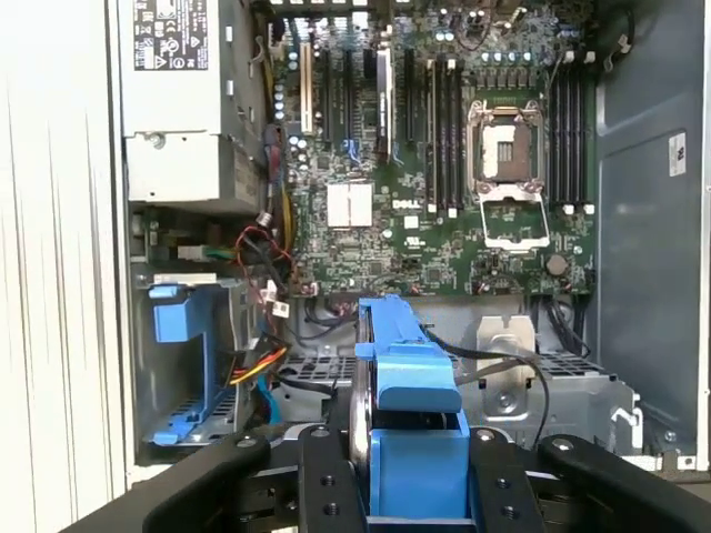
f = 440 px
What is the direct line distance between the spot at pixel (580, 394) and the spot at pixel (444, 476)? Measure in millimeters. around 328 millimeters
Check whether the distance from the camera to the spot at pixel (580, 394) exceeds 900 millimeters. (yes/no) no
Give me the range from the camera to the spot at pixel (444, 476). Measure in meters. around 0.09 meters
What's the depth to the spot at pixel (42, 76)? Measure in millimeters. around 454 millimeters
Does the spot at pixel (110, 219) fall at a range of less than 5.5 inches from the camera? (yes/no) no
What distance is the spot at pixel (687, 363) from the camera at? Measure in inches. around 12 inches
